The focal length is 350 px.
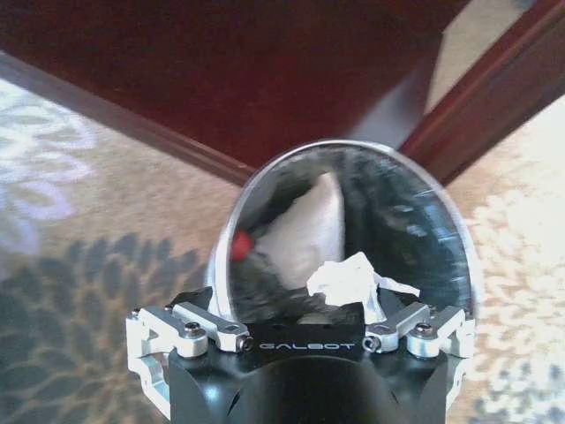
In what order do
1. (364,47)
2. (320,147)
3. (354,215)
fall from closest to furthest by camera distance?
1. (320,147)
2. (354,215)
3. (364,47)

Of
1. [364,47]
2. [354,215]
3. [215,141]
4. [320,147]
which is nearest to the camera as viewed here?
[320,147]

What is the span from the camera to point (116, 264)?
0.483 metres

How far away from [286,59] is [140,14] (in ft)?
0.768

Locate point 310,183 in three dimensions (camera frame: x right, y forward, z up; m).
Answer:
(0.032, 0.359, 0.032)

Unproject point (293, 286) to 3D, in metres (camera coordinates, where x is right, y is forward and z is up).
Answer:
(0.016, 0.388, -0.081)

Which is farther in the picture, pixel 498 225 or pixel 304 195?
pixel 498 225

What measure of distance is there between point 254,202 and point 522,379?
59.8 cm

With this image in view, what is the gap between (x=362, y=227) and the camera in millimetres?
409

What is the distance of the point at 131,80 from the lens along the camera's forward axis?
0.488 metres

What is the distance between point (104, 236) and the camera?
49.0cm

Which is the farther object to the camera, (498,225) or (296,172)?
(498,225)

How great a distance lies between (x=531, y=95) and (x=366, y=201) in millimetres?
173

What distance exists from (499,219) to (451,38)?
0.428 m

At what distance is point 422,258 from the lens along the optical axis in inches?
14.05

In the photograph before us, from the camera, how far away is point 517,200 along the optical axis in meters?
0.718

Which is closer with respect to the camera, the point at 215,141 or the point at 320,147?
the point at 320,147

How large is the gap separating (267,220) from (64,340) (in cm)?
31.0

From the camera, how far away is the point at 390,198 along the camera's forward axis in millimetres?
359

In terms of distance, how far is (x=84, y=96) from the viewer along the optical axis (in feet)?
1.572

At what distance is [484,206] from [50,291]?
76.0cm

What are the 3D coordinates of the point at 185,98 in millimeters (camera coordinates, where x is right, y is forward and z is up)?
(-136, 502, 169)

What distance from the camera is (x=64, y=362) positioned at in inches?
17.10
